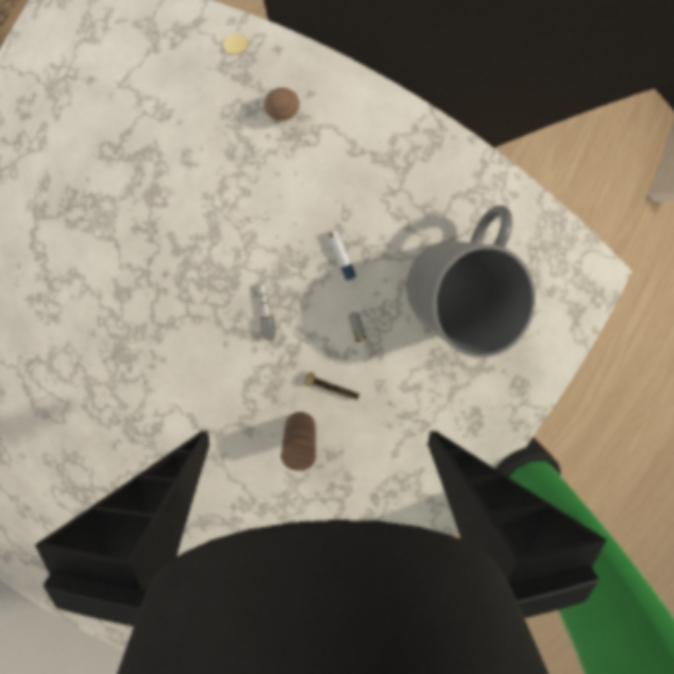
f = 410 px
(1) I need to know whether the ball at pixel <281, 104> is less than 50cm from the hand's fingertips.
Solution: Yes.
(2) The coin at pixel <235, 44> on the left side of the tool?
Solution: Yes.
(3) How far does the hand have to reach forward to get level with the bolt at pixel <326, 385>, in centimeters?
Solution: 21.8cm.
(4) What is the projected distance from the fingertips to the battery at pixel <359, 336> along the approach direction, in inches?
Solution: 8.6in.
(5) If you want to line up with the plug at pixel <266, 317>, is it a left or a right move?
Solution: Left.
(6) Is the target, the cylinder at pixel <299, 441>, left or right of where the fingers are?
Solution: Left.
